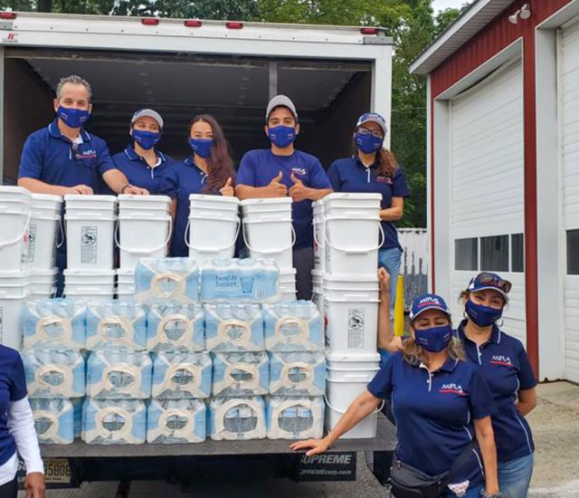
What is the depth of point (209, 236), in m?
3.846
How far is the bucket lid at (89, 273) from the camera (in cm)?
374.2
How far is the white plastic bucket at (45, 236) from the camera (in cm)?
370.7
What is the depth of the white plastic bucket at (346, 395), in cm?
358.4
